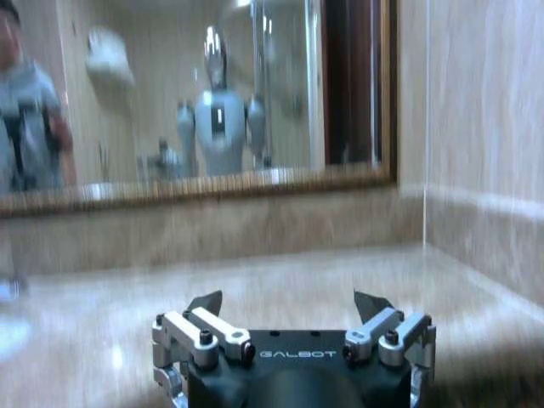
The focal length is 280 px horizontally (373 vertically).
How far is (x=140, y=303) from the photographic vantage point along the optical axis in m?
0.58

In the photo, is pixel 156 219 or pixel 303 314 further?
pixel 156 219

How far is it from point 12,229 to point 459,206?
1125mm

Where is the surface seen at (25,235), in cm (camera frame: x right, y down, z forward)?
(-66.3, 5.0, 73.0)

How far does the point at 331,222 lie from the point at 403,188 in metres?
0.21

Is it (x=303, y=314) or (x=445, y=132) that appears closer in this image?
(x=303, y=314)

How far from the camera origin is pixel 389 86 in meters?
0.72

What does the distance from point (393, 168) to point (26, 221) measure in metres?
0.98

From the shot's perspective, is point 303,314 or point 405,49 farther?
point 405,49

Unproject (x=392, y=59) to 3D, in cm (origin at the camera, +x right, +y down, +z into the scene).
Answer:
(30.8, -29.5, 72.3)

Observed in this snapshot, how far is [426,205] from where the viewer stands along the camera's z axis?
0.76 meters

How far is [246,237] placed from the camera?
753 mm

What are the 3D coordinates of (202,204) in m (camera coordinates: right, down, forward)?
(-0.193, -0.011, 0.741)

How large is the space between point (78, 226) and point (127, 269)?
15.3 centimetres

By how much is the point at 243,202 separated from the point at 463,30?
0.59 meters

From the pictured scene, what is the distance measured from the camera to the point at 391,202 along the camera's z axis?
2.489 ft

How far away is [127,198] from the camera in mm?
721

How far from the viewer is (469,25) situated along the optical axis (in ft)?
1.93

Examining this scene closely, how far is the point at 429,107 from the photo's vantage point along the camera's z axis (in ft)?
2.38

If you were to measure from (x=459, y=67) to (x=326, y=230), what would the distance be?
42.0 centimetres

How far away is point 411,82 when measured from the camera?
0.74m
